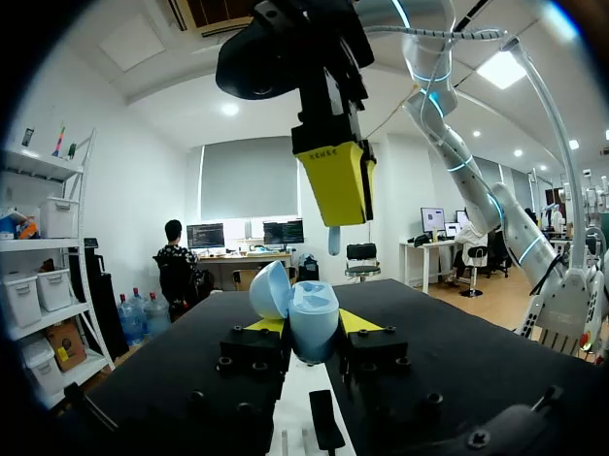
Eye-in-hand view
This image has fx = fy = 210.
Please report the distance between the lens and the point at [221, 276]. Answer in m. Answer: Approximately 2.66 m.
Now determine: the point at [267, 291] or the point at [273, 190], which is farther from the camera? Answer: The point at [273, 190].
Along the viewing direction, how far away is the point at [171, 211]? Answer in m. Answer: Approximately 2.49 m.
Of the two, the point at [400, 197] and the point at [314, 384], which is closest to the camera? Answer: The point at [314, 384].
Can you tell how far the point at [263, 245] is from the camera? Answer in m. Answer: Approximately 2.72 m.
